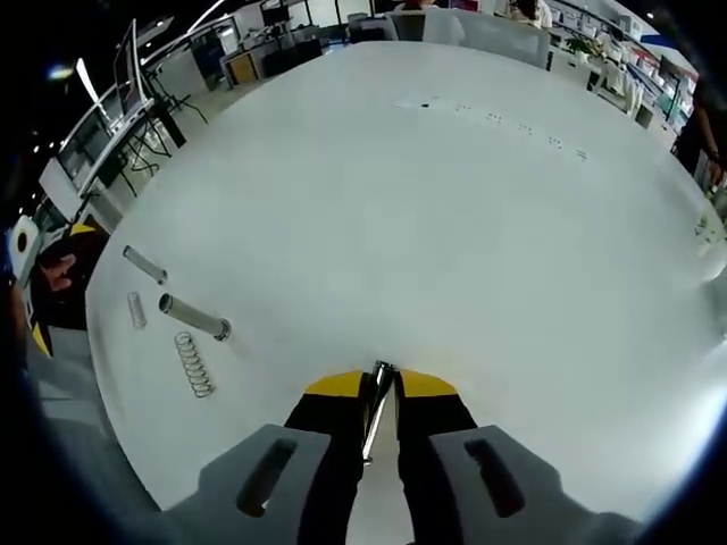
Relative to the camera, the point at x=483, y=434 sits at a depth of 50 millimetres.
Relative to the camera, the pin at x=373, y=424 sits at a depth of 108 millimetres.
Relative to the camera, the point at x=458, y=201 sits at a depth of 171 millimetres.
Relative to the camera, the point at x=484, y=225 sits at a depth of 159 millimetres.
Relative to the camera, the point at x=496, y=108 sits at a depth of 247 millimetres.
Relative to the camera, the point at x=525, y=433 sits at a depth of 91 millimetres.
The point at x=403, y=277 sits 148 millimetres from the camera.
